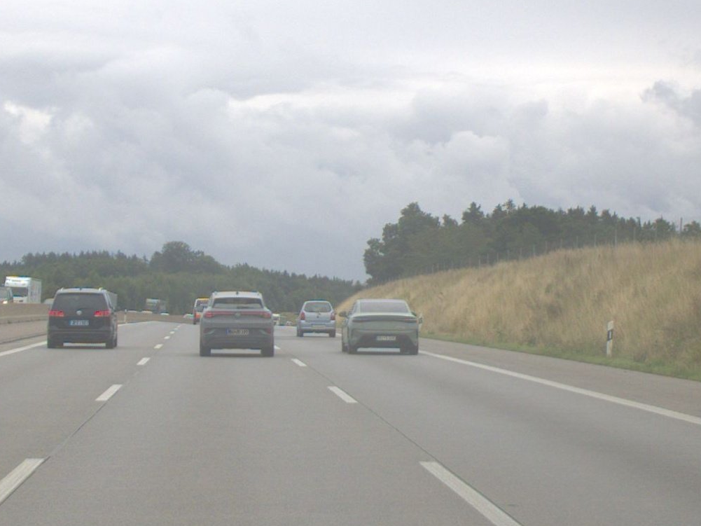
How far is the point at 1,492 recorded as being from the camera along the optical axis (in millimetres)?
17935

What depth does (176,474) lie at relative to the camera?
19743 mm

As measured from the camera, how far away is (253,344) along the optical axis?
57184 millimetres

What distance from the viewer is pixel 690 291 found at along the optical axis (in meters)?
75.0
